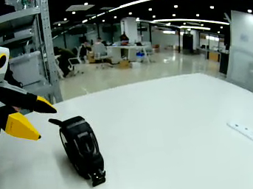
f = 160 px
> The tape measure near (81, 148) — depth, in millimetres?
Along the camera's viewing axis, the tape measure near (81, 148) is 221 mm out.
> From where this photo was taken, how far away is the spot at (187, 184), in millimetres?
From where the picture was taken, the spot at (187, 184) is about 204 mm away.
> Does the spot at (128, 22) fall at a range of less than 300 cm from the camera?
no
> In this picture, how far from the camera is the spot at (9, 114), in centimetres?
In this image, the depth of the spot at (9, 114) is roughly 15.3 cm.
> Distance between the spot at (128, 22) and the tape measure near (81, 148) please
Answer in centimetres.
The real-world distance between the spot at (128, 22) and the tape measure near (81, 148) is approximately 614.1 cm.
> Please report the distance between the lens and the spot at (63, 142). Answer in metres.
The spot at (63, 142) lies at roughly 0.256 m from the camera.
